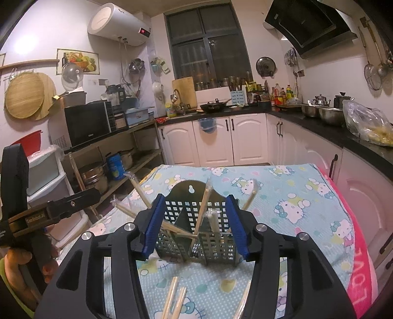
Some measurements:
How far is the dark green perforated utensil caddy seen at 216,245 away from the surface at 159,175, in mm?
Best guess: 504 millimeters.

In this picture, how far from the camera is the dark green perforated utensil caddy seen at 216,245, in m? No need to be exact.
Depth: 0.23 meters.

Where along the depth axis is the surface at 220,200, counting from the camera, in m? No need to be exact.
Maybe 0.27 meters.

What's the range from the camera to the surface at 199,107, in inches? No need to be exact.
Close to 81 inches.

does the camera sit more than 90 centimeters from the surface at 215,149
Yes

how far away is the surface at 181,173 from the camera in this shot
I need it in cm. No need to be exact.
Close to 68 centimeters.

